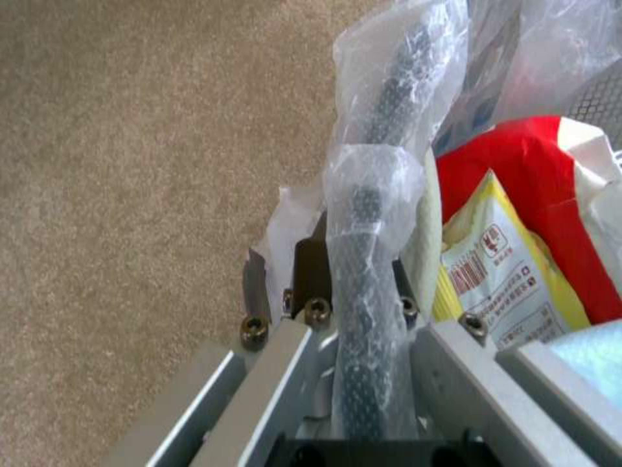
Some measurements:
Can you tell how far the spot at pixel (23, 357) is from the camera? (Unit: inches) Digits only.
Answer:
12.3
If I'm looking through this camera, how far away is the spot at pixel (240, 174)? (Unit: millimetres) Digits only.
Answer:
397
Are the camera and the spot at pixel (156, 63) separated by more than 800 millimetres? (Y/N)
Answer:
N
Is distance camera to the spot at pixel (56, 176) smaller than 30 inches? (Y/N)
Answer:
Y
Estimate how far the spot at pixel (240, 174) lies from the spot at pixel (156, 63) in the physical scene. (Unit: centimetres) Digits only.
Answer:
17.4
